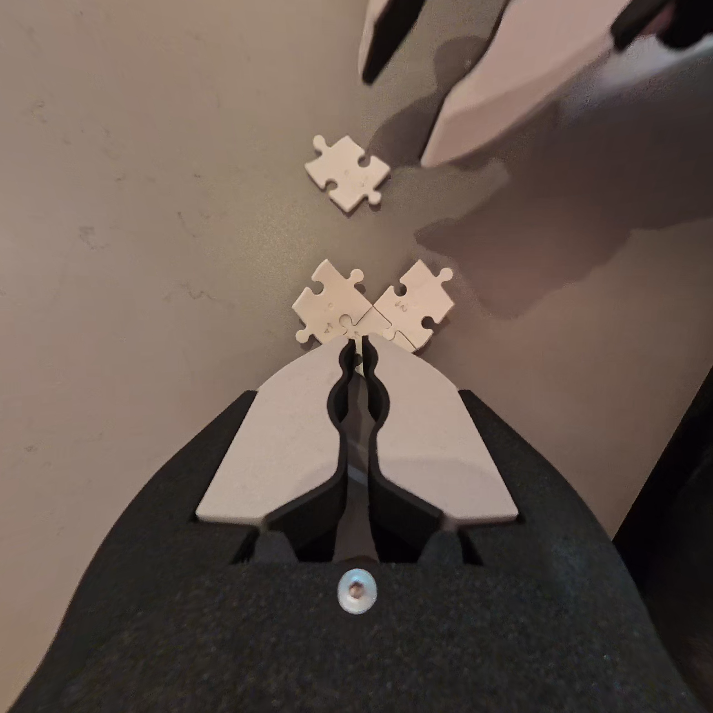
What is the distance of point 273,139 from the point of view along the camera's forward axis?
5.98 inches

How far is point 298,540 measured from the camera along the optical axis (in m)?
0.070

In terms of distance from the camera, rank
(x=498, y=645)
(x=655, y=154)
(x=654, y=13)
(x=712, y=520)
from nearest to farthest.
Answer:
(x=498, y=645) < (x=654, y=13) < (x=712, y=520) < (x=655, y=154)

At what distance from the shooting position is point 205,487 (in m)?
0.068

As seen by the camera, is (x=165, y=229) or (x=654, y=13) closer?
(x=654, y=13)

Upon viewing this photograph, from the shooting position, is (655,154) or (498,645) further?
(655,154)

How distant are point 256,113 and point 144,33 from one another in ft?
0.194

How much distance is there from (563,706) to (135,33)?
24.8 centimetres

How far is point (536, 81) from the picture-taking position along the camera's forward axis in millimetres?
88

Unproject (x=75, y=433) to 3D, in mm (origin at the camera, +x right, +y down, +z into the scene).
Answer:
(-119, 33, 140)

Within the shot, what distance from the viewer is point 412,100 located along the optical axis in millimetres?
156

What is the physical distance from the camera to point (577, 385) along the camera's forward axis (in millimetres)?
154

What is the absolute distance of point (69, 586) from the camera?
0.137 m

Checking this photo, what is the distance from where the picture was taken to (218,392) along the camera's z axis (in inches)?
5.70

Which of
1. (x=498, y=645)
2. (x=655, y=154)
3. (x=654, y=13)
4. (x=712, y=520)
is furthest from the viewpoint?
(x=655, y=154)

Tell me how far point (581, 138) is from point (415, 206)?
8.9cm

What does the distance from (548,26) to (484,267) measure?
0.274 feet

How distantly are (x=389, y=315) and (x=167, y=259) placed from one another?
3.95 inches

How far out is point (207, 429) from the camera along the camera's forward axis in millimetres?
83

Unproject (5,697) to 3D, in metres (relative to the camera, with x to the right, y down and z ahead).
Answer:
(-0.142, 0.139, 0.133)

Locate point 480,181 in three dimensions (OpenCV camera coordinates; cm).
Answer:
(5.8, -8.2, 15.6)

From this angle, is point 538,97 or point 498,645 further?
point 538,97

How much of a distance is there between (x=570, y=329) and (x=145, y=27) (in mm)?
237
